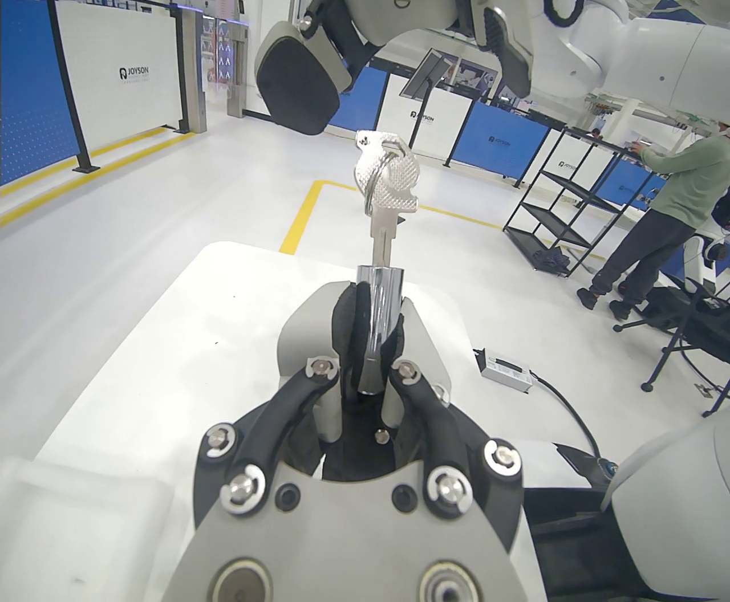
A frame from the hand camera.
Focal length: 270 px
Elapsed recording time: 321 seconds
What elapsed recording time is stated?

321 seconds

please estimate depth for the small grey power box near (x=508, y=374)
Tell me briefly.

Looks like 129.0 centimetres.

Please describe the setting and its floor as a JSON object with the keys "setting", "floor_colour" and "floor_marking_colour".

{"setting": "indoor robotics workspace", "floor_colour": "white", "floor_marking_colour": "yellow"}

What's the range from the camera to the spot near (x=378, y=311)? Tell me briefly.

The spot near (x=378, y=311) sits about 10.0 centimetres away.

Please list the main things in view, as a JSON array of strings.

["robot gripper", "shiny silver metal object", "white table", "translucent white container", "shelving rack", "person", "office chair", "blue and white partition panels", "small grey box with a black cable"]

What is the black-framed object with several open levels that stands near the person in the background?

It is a shelving rack.

